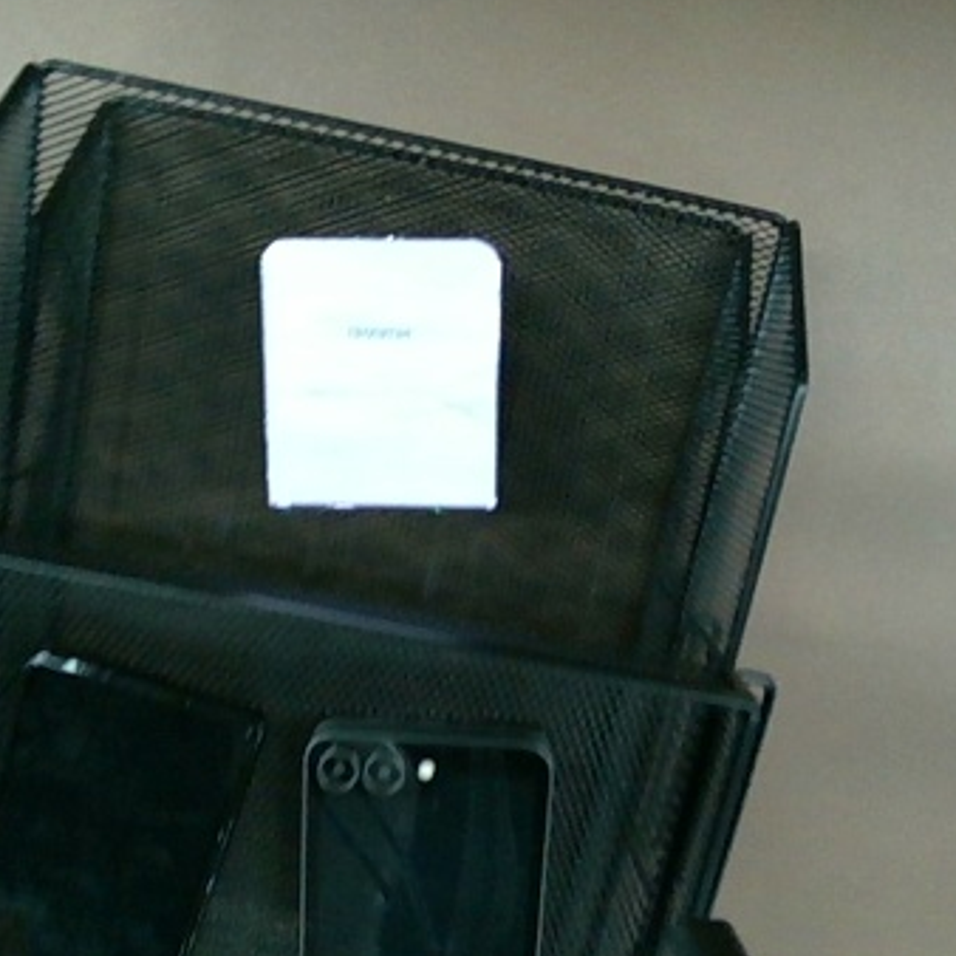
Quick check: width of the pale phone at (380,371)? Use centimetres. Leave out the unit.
7.2
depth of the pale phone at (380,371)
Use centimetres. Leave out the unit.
33.7
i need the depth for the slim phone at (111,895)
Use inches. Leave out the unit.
12.8
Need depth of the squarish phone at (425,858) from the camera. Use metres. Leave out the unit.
0.315
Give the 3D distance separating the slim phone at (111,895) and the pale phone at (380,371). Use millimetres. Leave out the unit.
177
